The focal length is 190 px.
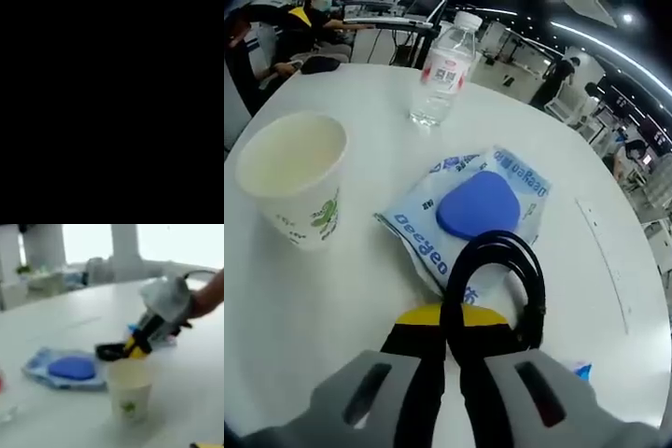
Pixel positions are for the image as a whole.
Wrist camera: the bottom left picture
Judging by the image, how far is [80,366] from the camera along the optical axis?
1.314 feet

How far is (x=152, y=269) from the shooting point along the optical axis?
2.833m

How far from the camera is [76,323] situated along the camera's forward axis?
683mm

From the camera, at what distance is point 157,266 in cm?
275.2

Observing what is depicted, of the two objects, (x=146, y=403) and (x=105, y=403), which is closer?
(x=146, y=403)

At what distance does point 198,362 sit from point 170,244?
260.3 centimetres

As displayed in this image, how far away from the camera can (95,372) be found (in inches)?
15.08

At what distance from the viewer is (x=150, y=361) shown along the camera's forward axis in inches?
16.98

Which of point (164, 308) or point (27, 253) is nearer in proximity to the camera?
point (164, 308)

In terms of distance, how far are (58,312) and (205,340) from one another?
24.63 inches

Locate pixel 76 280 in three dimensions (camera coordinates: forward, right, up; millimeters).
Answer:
(2922, -547, 901)

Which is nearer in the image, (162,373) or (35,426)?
(35,426)

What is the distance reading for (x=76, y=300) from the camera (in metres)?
1.016

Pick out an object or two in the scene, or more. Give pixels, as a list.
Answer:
- coil (111, 351)

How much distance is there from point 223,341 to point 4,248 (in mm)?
5814

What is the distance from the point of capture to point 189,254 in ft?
7.627

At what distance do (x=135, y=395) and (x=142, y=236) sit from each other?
3.087 metres

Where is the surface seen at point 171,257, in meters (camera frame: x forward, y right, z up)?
(2.551, 0.898, 1.198)
